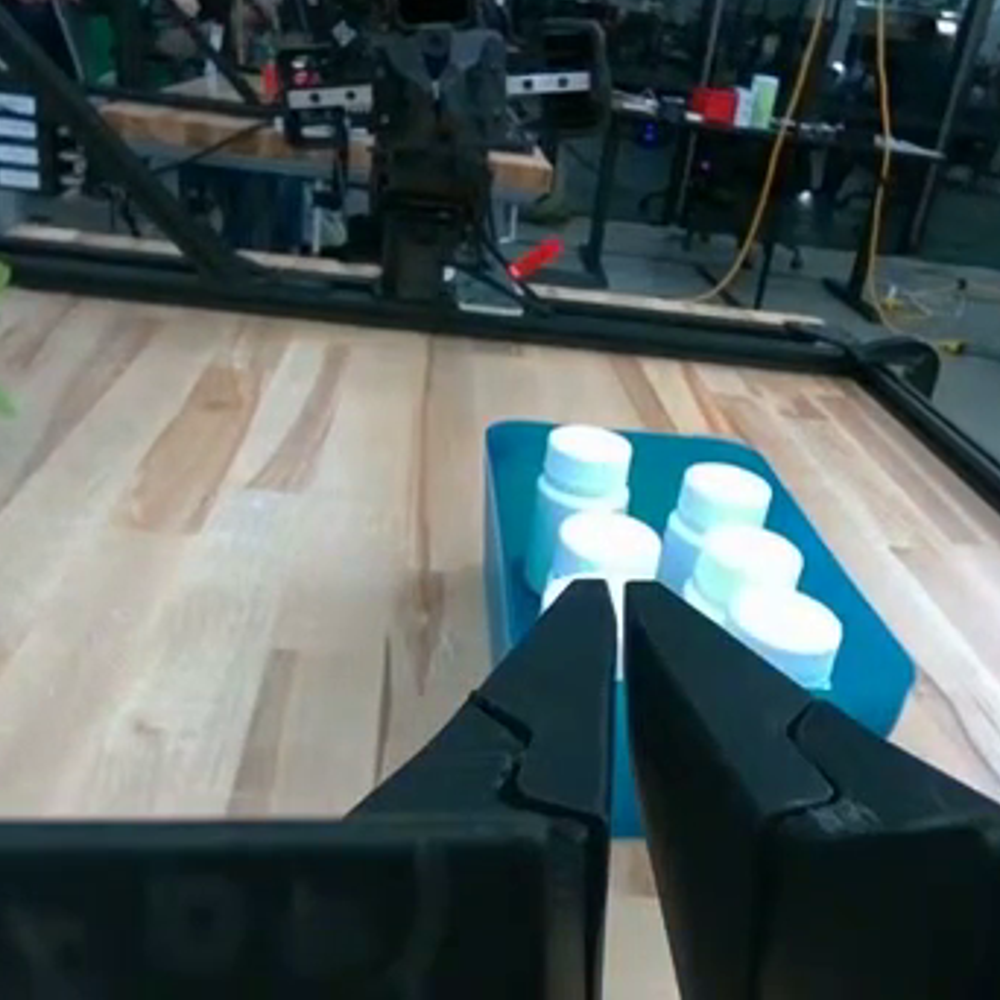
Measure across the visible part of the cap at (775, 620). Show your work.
True span ≈ 3.7 cm
Endpoints: (737, 595), (834, 660)
Span in pixels = √((834 − 737)² + (660 − 595)²) = 117 px
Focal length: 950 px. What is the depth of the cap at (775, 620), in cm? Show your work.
Distance = focal length × true span / span in pixels = 950 × 3.7 / 117 = 30.0 cm
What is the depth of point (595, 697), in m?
0.075
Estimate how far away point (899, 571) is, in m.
0.493
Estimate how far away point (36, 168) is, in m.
1.701
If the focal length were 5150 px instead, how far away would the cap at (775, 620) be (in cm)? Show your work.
Distance = focal length × true span / span in pixels = 5150 × 3.7 / 117 = 162.9 cm
